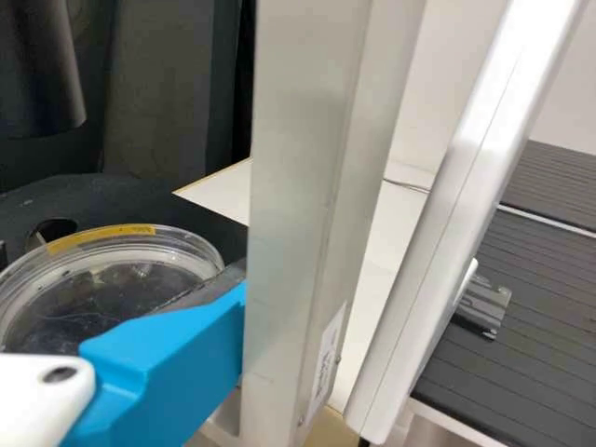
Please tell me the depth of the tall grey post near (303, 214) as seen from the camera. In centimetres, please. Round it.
Around 10 cm.
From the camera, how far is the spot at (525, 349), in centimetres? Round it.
Around 23 cm.
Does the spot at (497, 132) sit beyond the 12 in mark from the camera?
No.
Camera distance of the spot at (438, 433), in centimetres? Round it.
Around 20 cm.
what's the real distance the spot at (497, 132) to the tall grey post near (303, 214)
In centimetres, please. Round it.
Around 7 cm.
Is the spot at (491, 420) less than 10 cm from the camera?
No.
